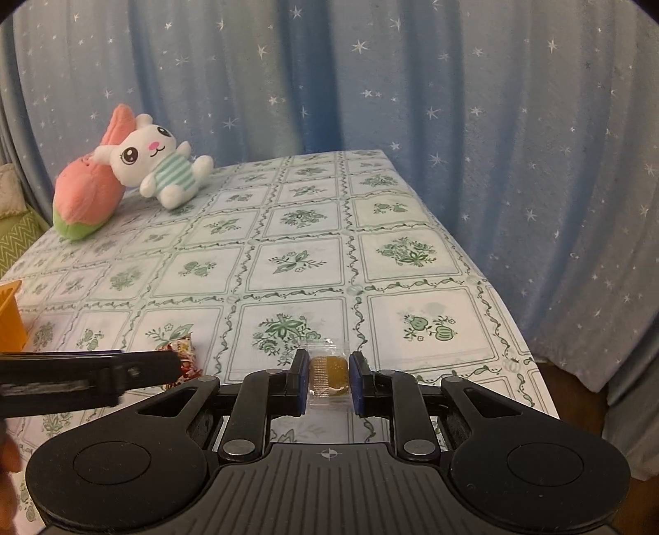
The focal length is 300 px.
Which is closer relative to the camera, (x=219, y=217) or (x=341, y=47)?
(x=219, y=217)

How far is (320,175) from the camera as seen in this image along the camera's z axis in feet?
1.520

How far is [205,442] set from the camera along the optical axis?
0.068m

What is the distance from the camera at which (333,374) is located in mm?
129

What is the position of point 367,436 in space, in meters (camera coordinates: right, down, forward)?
(0.022, 0.084, 0.156)

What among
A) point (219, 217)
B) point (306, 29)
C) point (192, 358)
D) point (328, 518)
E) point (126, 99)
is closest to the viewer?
point (328, 518)

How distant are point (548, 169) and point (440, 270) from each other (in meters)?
0.474

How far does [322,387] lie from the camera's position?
127mm

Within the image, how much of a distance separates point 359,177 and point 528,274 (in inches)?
20.02

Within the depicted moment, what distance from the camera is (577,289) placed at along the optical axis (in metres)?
0.716

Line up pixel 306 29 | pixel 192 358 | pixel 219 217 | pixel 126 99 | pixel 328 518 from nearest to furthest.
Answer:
pixel 328 518, pixel 192 358, pixel 219 217, pixel 306 29, pixel 126 99

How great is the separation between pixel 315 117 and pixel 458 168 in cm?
32.7

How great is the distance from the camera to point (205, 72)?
550 mm

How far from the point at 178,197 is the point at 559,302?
102.8 cm

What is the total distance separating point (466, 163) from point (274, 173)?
1.327ft

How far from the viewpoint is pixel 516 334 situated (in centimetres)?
19.3

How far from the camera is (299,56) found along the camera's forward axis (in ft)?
1.614

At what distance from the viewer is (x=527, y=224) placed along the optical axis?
0.578m

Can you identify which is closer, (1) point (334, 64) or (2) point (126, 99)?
(1) point (334, 64)

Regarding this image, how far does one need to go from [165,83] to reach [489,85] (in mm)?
728

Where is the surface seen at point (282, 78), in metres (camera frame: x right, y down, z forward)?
(-0.085, -0.384, 0.476)

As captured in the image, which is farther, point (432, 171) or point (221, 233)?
point (432, 171)

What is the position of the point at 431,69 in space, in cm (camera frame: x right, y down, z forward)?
(20.6, -43.1, 48.2)
